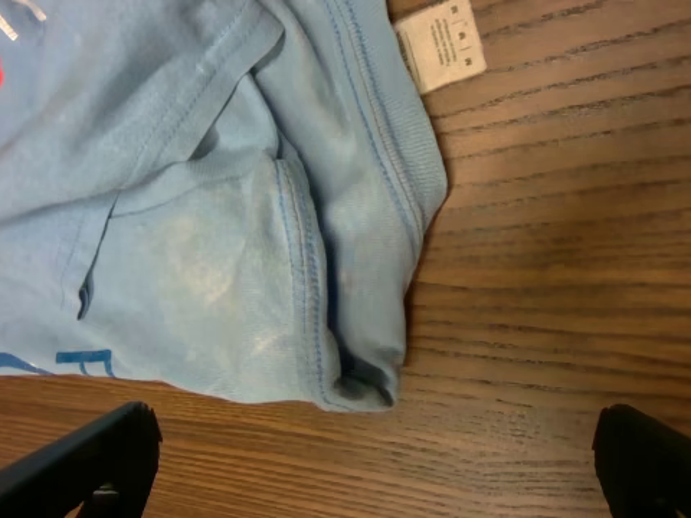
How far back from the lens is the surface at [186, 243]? The camera is 0.188 m from the surface at [186, 243].
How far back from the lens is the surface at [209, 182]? The camera is 0.177 m from the surface at [209, 182].
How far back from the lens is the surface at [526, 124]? The camera is 0.150 m from the surface at [526, 124].
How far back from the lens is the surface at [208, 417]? The camera is 0.227 m from the surface at [208, 417].
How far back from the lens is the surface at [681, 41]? The camera is 0.129 m from the surface at [681, 41].
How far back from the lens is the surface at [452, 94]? The camera is 0.157 m from the surface at [452, 94].
